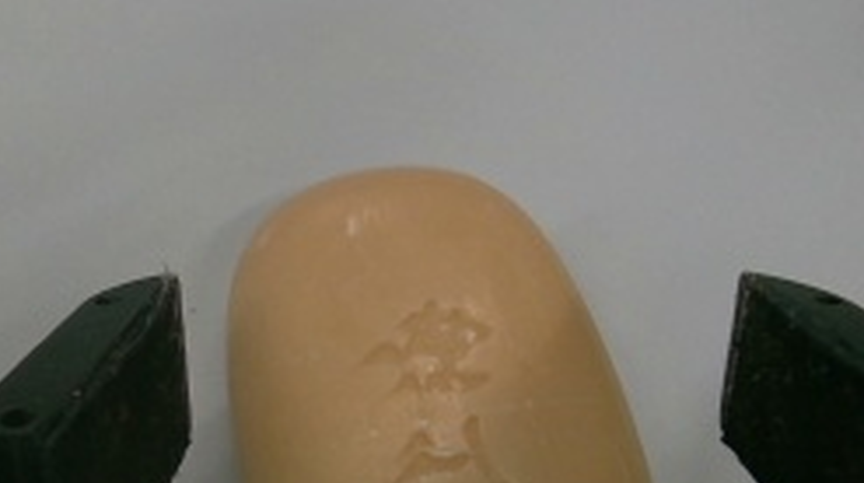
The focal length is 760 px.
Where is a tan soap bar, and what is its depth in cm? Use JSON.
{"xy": [445, 477], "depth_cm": 10.1}
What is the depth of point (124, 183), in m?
0.147
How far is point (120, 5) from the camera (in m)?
0.168
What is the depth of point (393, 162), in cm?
15.3
